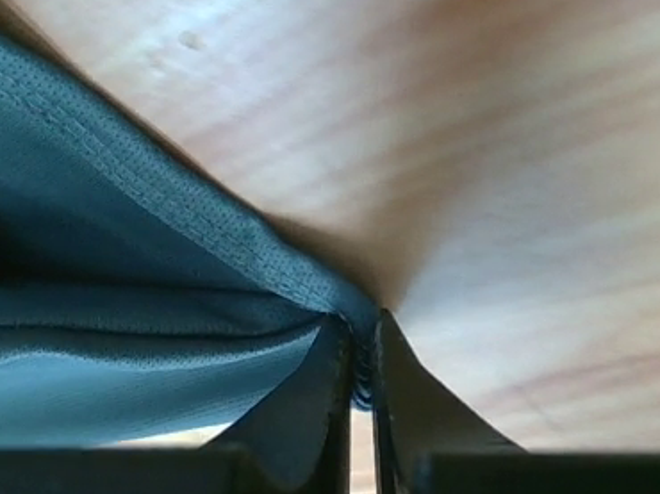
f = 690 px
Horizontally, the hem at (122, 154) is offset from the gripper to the left.
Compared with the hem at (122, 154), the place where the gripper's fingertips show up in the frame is lower.
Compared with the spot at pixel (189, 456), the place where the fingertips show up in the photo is higher.
